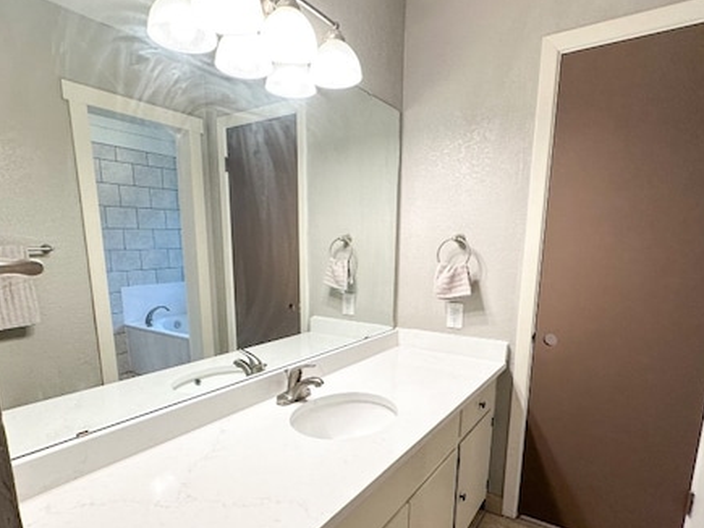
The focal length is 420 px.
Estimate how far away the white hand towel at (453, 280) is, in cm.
187.8
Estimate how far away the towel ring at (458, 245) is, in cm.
187.3
